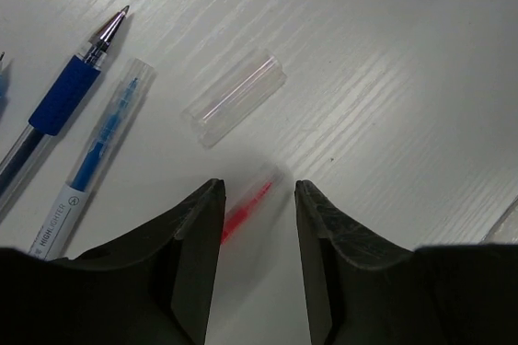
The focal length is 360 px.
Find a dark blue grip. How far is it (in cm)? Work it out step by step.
Position in the image: (77, 76)
Edge pixels: (39, 131), (87, 63)
Span in pixels = √((87 − 39)² + (131 − 63)²) = 83 px
Real span ≈ 2.9 cm
Depth = focal length × real span ÷ span in pixels = 360 × 2.9 ÷ 83 = 12.6 cm
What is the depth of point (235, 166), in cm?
15.0
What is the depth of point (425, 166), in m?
0.169
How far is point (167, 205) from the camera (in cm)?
14.6
